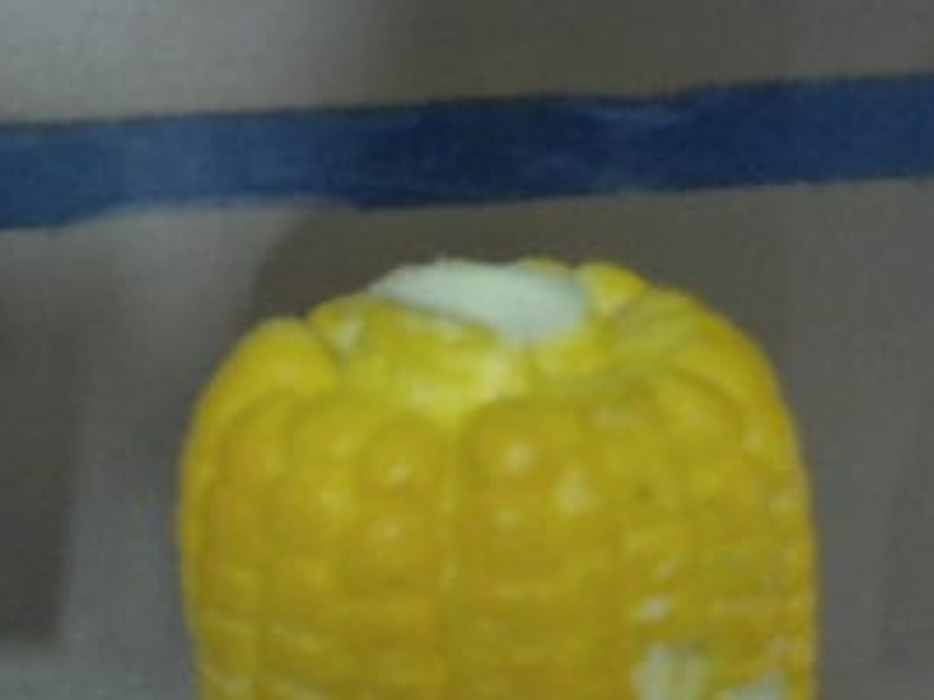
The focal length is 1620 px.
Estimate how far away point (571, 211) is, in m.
0.150
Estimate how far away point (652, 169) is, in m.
0.149
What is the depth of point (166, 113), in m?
0.146
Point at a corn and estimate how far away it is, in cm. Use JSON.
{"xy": [491, 516], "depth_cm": 11.3}
